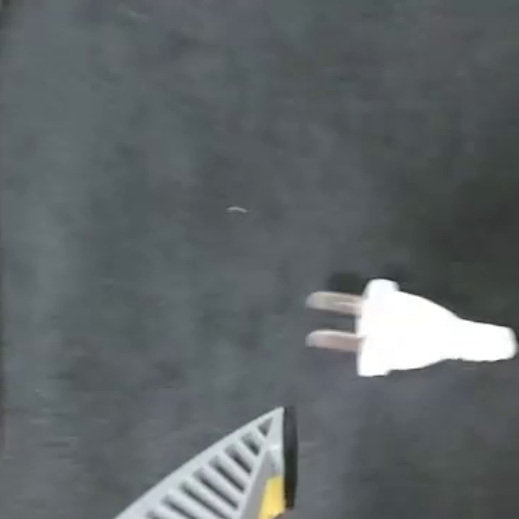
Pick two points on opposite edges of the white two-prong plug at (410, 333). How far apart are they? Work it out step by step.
True size ~ 2.1 cm
Edges: (405, 292), (415, 368)
Apparent size = sqrt((415 - 405)**2 + (368 - 292)**2) = 77 px
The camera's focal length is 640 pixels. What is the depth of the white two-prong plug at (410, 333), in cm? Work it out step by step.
Depth = focal length * true size / apparent size = 640 * 2.1 / 77 = 17.5 cm
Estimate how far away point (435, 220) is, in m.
0.171
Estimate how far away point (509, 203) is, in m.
0.169
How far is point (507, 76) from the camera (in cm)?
16.0
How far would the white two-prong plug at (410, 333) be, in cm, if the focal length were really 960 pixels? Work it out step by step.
Depth = focal length * true size / apparent size = 960 * 2.1 / 77 = 26.2 cm
